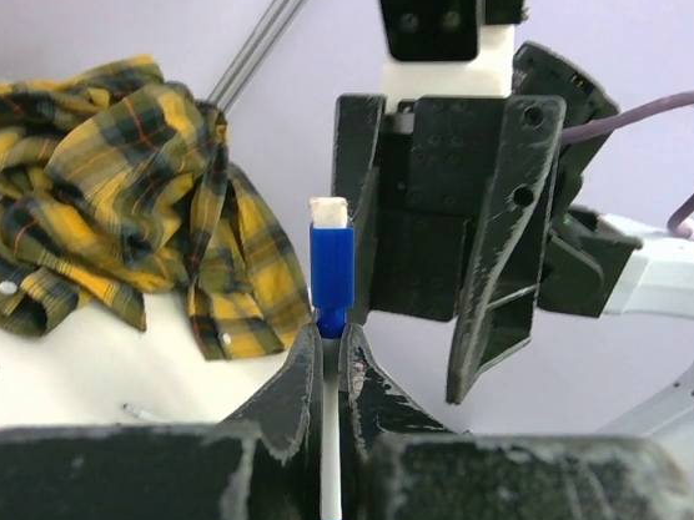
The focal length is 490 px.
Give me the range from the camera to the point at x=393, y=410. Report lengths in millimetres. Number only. 83
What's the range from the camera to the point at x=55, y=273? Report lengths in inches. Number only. 16.3
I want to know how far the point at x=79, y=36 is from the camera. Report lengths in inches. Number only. 25.2
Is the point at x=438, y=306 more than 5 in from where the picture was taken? Yes
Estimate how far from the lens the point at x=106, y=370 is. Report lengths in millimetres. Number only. 405
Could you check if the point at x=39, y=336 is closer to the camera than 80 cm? Yes
